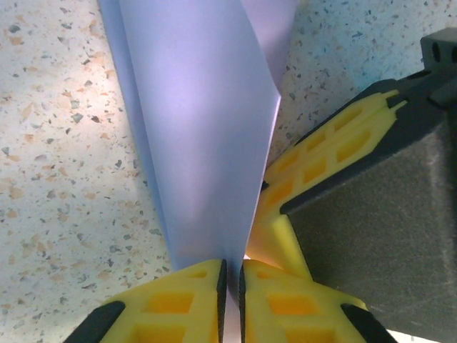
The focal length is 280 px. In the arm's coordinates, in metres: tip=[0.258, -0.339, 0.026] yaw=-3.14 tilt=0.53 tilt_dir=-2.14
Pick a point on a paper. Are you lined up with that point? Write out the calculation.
Paper: pixel (201, 64)
Going straight down, the gripper lands at: (230, 270)
Offset right in the image ≈ -0.009 m
Offset up in the image ≈ 0.071 m
Image right, in the arm's axes = (cos(yaw), sin(yaw)) = (cos(-3.14), sin(-3.14)) = (-1.000, -0.002)
Image up, in the arm's axes = (-sin(yaw), cos(yaw)) = (0.002, -1.000)
Move = offset right · image right + offset up · image up = -0.009 · (-1.000, -0.002) + 0.071 · (0.002, -1.000) = (0.009, -0.071) m
Goal = tip + move = (0.258, -0.339) + (0.009, -0.071) = (0.267, -0.410) m
Length of the move = √(0.009² + (-0.071)²) = 0.072 m
Lined up (within 0.02 m)? 0.072 ≥ 0.02, so no
